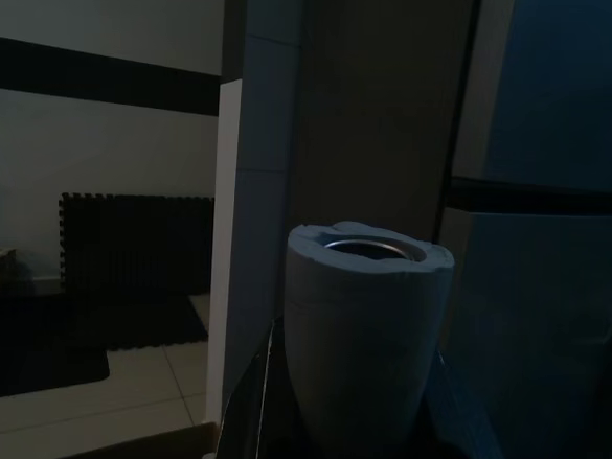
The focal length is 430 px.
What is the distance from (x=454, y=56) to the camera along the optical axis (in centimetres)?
53.6

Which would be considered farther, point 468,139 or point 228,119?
point 228,119

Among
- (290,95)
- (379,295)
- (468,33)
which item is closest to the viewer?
(379,295)

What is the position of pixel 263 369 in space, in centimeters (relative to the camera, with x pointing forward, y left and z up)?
(7.2, 0.7, -2.4)

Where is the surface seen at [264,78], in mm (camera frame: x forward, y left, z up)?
(899, 88, 317)

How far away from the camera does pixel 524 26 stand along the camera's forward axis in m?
0.500

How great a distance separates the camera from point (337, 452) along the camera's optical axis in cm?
6.4

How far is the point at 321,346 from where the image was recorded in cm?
6.0

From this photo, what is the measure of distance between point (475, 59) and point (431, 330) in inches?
21.14

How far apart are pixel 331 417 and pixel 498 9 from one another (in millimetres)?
560

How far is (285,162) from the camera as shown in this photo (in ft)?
3.146

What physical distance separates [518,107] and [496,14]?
11.2 cm

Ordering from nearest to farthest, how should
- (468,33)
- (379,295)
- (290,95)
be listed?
1. (379,295)
2. (468,33)
3. (290,95)

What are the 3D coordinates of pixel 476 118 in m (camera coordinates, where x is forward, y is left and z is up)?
(0.520, -0.207, 0.134)

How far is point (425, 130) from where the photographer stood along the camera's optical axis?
57.5cm

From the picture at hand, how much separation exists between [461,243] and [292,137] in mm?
523

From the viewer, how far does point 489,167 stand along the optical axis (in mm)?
527

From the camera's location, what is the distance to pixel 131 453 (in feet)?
3.104

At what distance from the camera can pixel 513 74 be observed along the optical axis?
0.510m

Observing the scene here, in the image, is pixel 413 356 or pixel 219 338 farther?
pixel 219 338

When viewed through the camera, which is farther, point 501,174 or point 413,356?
point 501,174

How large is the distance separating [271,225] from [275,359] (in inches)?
35.67
